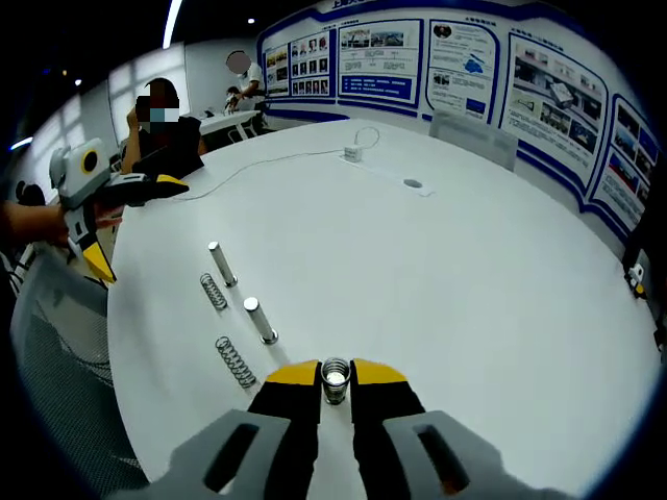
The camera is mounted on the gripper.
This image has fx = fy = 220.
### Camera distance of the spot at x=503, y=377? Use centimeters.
Around 14.6 centimeters.

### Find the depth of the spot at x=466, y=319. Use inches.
It's 7.9 inches away.

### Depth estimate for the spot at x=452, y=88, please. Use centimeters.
131.9 centimeters or so.

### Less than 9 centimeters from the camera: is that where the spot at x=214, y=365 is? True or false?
False.

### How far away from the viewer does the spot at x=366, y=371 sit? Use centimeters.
Close to 8.9 centimeters.

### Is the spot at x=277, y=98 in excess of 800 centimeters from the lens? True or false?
False.

